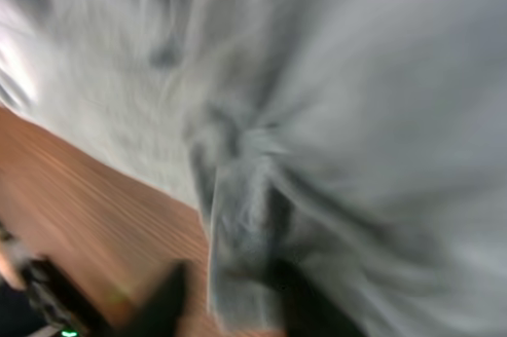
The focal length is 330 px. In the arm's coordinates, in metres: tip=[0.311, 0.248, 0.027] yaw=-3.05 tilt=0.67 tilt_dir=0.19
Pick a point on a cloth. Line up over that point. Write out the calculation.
Cloth: at (355, 84)
Spot straight below the gripper: (282, 224)
Error right in the picture ≈ 0.014 m
Error up in the picture ≈ 0.051 m
Picture right, in the arm's axes = (cos(yaw), sin(yaw)) = (cos(-3.05), sin(-3.05)) = (-0.996, -0.091)
Picture up, in the arm's axes = (-sin(yaw), cos(yaw)) = (0.091, -0.996)
Move = error right × picture right + error up × picture up = 0.014 × (-0.996, -0.091) + 0.051 × (0.091, -0.996) = (-0.009, -0.052) m
Target = tip + move = (0.311, 0.248) + (-0.009, -0.052) = (0.302, 0.196) m
Distance to move = √((-0.009)² + (-0.052)²) = 0.053 m
Lined up before the move (within 0.02 m)? 0.053 ≥ 0.02, so no
